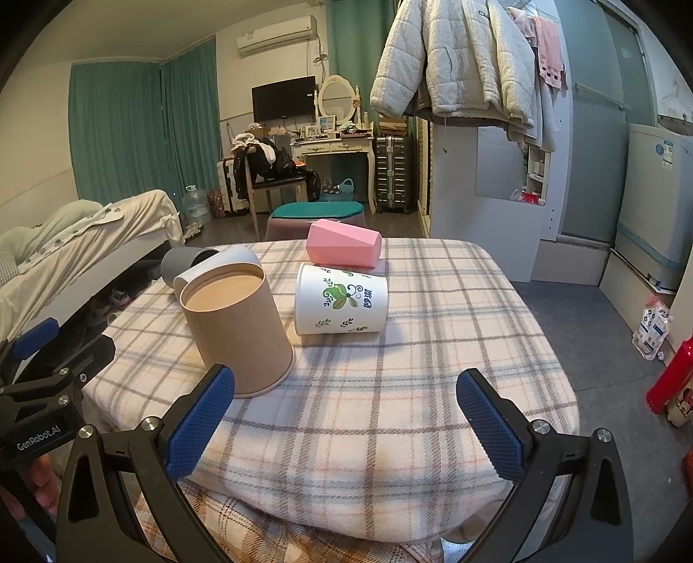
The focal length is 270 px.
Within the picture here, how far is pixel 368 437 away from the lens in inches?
6.62

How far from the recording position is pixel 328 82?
6.695 feet

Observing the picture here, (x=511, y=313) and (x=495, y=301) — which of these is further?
(x=495, y=301)

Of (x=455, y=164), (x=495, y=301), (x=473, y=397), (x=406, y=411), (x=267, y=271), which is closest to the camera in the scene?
(x=473, y=397)

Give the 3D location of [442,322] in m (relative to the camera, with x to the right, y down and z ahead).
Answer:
(0.101, 0.033, 0.268)

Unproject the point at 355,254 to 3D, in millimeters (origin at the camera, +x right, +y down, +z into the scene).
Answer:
(13, -50, 363)

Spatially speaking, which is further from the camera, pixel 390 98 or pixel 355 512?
pixel 390 98

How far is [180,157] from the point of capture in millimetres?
2832

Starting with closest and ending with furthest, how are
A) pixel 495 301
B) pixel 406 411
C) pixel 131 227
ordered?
pixel 406 411
pixel 495 301
pixel 131 227

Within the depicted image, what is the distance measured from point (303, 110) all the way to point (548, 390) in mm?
2926

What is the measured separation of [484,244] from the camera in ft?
3.902

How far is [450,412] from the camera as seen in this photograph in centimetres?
17.8

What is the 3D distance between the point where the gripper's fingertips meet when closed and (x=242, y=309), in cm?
8.9

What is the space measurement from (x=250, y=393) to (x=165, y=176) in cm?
389.0

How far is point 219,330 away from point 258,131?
107.89 inches

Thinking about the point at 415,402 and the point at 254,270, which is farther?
the point at 254,270

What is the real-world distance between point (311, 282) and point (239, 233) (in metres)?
2.223

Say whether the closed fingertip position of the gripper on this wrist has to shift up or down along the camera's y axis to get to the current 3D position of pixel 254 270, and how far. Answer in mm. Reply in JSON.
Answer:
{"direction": "up", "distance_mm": 54}

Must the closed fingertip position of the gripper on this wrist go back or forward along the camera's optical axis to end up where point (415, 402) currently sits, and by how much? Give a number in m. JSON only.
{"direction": "forward", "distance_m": 0.062}

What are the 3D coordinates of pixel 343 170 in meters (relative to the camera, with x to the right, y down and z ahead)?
(-0.027, -1.150, 2.373)

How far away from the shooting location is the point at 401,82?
2.380 feet

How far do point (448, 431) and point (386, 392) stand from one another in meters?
0.061

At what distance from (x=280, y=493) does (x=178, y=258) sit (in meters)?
0.323

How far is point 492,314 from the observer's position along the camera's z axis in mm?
272

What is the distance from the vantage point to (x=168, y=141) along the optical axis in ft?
8.701

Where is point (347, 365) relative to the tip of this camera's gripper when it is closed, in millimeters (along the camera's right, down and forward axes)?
(-1, 30, 101)

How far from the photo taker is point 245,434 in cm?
17.2
